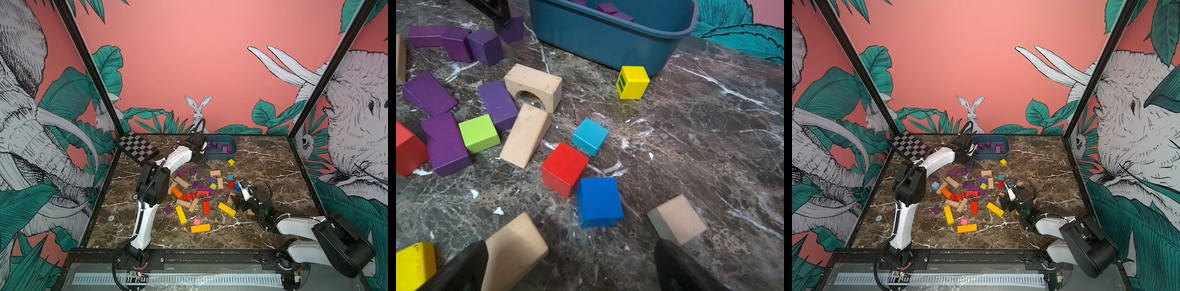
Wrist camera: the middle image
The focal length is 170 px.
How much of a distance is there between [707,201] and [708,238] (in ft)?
0.112

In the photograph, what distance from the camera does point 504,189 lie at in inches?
5.86

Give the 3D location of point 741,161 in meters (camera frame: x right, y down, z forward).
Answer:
(0.172, 0.019, 0.223)

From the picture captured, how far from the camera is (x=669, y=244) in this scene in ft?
0.305

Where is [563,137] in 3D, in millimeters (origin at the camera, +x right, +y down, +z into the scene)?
(-31, -8, 193)

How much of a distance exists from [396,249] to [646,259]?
19.3cm

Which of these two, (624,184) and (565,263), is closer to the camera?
(565,263)

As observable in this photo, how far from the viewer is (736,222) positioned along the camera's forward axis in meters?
0.179

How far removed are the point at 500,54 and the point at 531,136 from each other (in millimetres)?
152

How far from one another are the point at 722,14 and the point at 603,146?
1.313 feet

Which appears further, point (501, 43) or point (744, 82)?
point (744, 82)

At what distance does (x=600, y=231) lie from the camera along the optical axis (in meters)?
0.148

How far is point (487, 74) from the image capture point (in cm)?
22.6

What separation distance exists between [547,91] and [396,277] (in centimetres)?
17.9

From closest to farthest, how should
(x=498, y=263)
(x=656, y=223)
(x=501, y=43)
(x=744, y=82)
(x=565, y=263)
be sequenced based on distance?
(x=498, y=263), (x=565, y=263), (x=656, y=223), (x=501, y=43), (x=744, y=82)

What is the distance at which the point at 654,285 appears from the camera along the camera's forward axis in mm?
135

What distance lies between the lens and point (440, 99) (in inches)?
6.94

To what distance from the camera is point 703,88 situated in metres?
0.294

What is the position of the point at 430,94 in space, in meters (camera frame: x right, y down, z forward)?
(-0.175, -0.053, 0.170)

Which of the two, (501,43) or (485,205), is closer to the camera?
(485,205)

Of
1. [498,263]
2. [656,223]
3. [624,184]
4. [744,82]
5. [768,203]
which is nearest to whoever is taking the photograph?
[498,263]

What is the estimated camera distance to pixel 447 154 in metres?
0.140

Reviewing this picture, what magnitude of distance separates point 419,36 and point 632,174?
0.337m
